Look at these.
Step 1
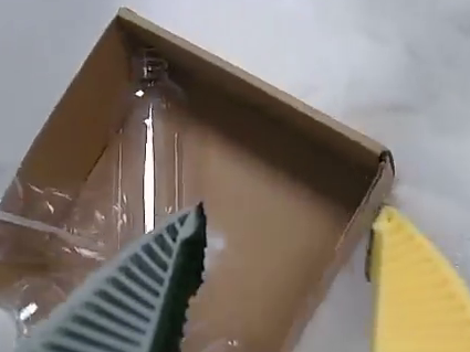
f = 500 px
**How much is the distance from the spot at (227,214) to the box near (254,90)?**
7 cm.

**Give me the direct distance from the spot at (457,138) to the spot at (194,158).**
14 cm.

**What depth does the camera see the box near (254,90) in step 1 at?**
24 cm.

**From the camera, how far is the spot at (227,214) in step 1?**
27 cm.

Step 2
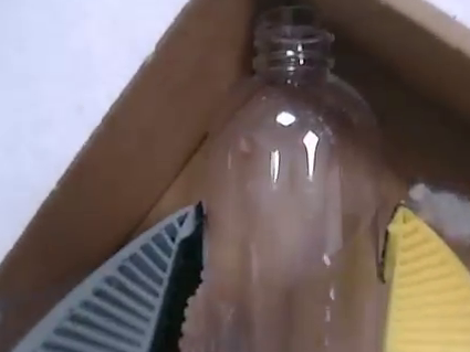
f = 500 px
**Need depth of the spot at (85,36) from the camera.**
18 cm.

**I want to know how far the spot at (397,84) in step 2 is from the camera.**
15 cm.

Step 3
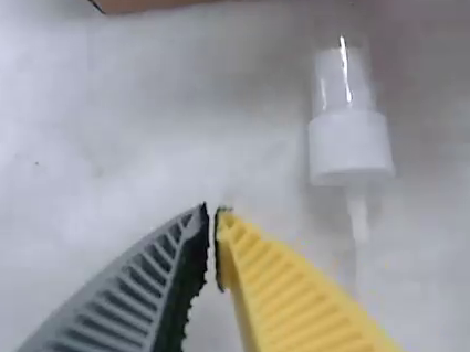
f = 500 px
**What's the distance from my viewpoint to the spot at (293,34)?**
17 cm.

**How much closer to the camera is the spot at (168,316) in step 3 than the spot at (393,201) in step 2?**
5 cm.

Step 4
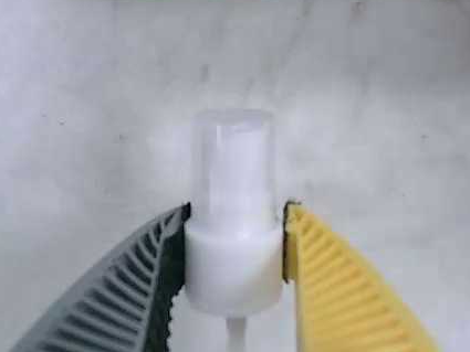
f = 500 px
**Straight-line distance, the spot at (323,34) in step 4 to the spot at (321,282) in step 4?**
11 cm.

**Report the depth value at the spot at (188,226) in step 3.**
12 cm.

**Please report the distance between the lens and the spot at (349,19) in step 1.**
28 cm.

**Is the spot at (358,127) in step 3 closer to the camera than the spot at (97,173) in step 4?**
Yes.

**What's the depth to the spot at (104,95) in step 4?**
19 cm.

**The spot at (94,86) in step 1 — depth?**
27 cm.

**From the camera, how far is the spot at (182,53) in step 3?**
18 cm.

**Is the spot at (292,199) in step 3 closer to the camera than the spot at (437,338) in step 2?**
No.

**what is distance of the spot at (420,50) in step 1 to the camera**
26 cm.

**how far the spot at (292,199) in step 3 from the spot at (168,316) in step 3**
7 cm.

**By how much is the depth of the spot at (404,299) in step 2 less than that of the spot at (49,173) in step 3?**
8 cm.

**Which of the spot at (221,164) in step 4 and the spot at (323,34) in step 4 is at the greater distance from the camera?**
The spot at (323,34) in step 4.

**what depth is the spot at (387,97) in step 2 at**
15 cm.

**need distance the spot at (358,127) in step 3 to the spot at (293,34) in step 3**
4 cm.

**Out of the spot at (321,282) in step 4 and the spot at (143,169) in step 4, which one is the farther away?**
The spot at (143,169) in step 4.

